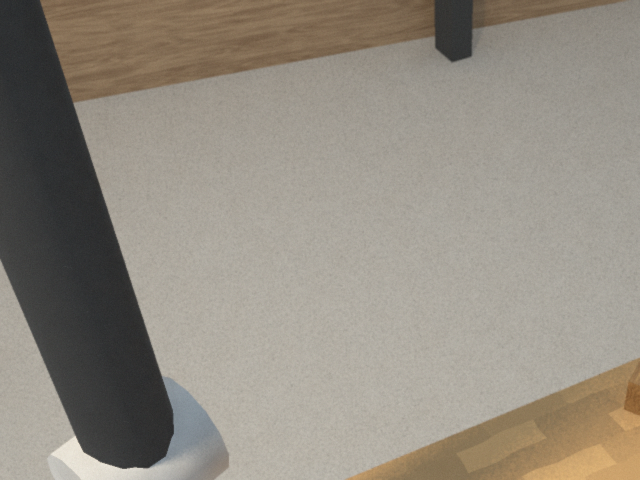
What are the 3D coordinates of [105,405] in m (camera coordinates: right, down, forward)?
(-0.095, 0.073, 0.419)

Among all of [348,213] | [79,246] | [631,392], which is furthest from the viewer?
[348,213]

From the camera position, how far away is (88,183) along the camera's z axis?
1.208ft

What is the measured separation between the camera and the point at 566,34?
2.916 metres

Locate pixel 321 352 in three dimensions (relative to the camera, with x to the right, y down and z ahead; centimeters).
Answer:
(0.3, 23.5, 197.6)

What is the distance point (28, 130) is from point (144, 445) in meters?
0.172

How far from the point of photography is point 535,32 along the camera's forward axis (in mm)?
2943

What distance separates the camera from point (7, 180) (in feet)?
1.132

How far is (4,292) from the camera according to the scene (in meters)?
2.210

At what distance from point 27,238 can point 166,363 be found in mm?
1663

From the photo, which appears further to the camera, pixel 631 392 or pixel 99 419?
pixel 631 392

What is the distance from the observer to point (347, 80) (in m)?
2.817

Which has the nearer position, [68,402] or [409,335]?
[68,402]

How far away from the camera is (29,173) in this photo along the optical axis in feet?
1.134

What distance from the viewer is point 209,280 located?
7.155 ft

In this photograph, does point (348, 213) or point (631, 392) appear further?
point (348, 213)

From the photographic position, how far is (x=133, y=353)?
16.34 inches

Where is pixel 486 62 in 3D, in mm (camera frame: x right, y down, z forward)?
(497, -530, 2828)

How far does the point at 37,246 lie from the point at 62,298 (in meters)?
0.027

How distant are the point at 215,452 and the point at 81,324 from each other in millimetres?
117

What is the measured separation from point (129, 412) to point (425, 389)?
58.85 inches

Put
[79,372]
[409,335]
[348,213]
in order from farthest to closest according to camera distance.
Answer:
[348,213] > [409,335] > [79,372]
